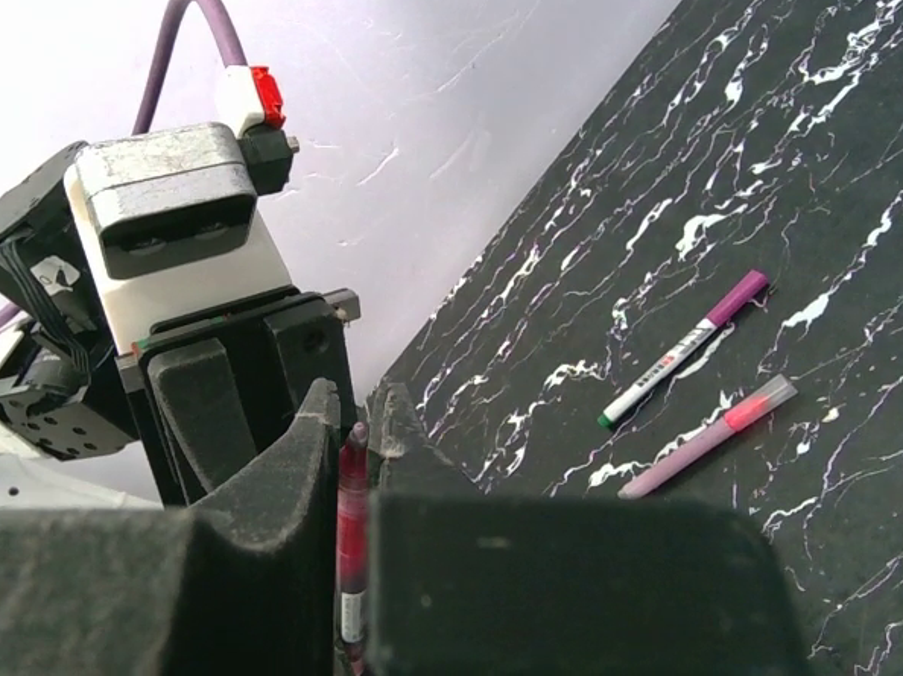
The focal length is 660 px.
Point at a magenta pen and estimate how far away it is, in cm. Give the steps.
Pixel: (753, 284)
Edges: (604, 425), (762, 274)
Apparent span = sqrt((762 - 604)**2 + (425 - 274)**2) = 219 px
Real span ~ 13.9 cm
Distance = focal length * real span / apparent span = 660 * 13.9 / 219 = 41.9 cm
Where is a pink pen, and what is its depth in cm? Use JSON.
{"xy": [774, 394], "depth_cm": 36.2}
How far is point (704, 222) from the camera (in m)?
0.48
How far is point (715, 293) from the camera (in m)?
0.44
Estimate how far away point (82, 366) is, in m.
0.28
